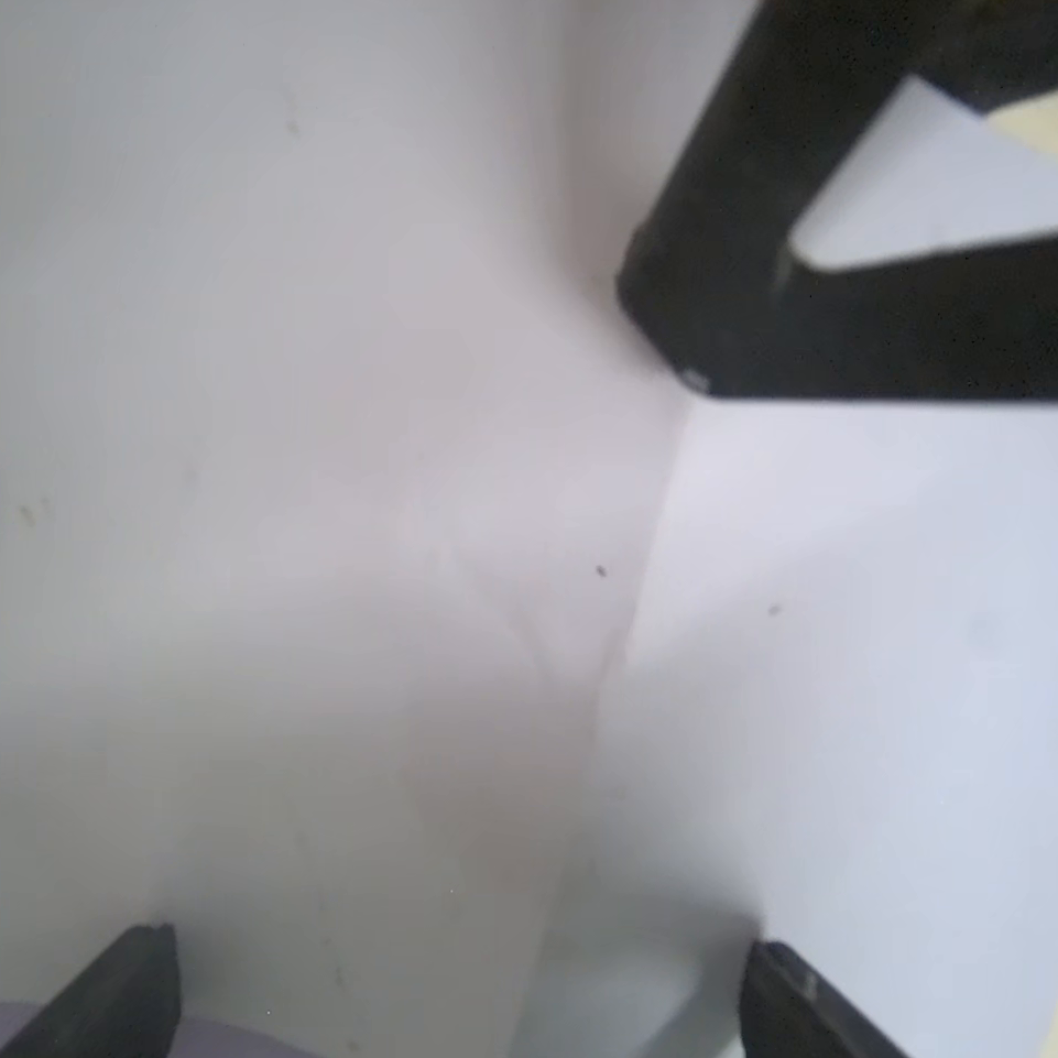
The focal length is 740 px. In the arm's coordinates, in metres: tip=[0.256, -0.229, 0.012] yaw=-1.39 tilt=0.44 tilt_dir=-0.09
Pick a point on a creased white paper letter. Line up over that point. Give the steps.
Creased white paper letter: pixel (352, 522)
Where the gripper would land: (446, 946)
Offset right in the image ≈ -0.012 m
Offset up in the image ≈ 0.053 m
Image right, in the arm's axes = (cos(yaw), sin(yaw)) = (cos(-1.39), sin(-1.39)) = (0.180, -0.984)
Image up, in the arm's axes = (-sin(yaw), cos(yaw)) = (0.984, 0.180)
Move = offset right × image right + offset up × image up = -0.012 × (0.180, -0.984) + 0.053 × (0.984, 0.180) = (0.050, 0.021) m
New position = tip + move = (0.256, -0.229) + (0.050, 0.021) = (0.306, -0.208) m
Length of the move = √(0.050² + 0.021²) = 0.054 m
Lined up before the move (within 0.02 m)? 0.054 ≥ 0.02, so no
